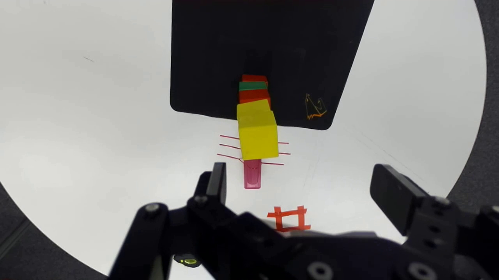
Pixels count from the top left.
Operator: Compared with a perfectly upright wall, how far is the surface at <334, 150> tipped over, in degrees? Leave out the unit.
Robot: 90
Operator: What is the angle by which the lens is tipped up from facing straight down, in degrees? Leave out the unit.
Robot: 28
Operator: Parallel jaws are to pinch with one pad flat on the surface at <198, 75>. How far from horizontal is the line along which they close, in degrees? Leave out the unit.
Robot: 89
